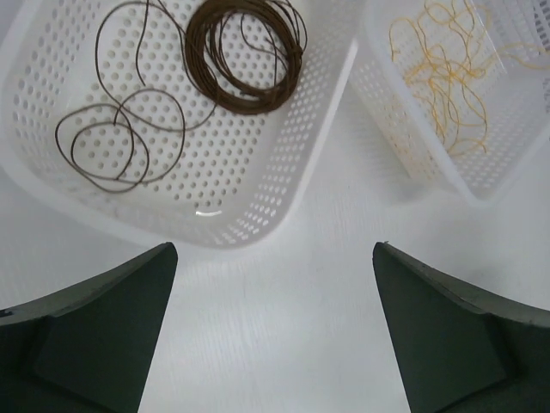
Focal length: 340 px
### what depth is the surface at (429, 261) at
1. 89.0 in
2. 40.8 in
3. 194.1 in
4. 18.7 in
4

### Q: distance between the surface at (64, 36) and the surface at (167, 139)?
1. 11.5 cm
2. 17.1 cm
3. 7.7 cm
1

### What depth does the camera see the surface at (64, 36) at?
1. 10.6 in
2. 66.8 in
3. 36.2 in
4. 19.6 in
1

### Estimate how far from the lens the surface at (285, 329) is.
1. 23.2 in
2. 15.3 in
2

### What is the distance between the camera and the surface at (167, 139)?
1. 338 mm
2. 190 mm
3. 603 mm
1

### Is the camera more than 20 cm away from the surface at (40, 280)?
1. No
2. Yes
2

